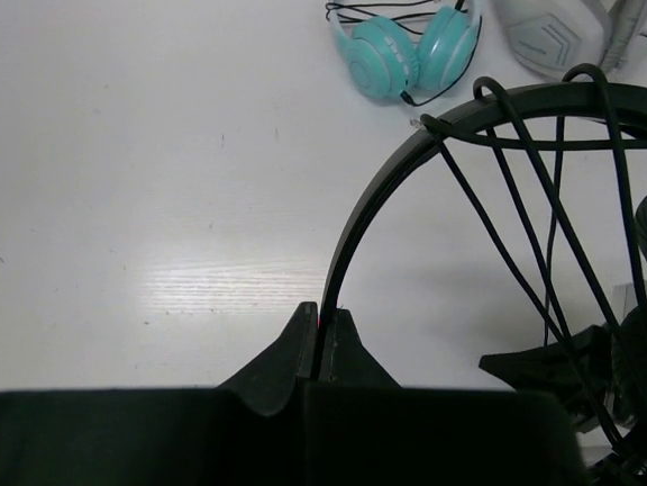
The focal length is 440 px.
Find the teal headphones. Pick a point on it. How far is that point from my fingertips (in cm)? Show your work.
Where the fingertips would meet: at (325, 314), depth ≈ 14.9 cm
Teal headphones: at (386, 64), depth ≈ 46.6 cm
Ahead = object depth - fingertip depth = 46.6 - 14.9 = 31.7 cm
Right of the fingertips ≈ 5.2 cm
Down from the fingertips ≈ -22.9 cm
Distance = √(ahead² + right² + down²) = √(31.7² + 5.2² + (-22.9)²) = 39.5 cm
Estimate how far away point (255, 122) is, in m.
0.524
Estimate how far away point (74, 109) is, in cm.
51.8
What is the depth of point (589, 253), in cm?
52.2
